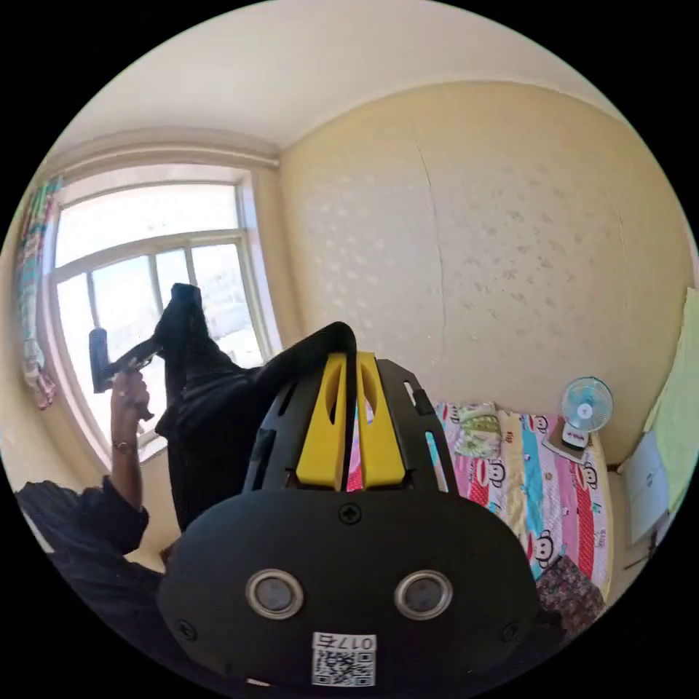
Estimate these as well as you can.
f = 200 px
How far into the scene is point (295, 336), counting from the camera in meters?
2.00 metres

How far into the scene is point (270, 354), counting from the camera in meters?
1.99 metres

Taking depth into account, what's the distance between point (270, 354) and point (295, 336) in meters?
0.32 metres

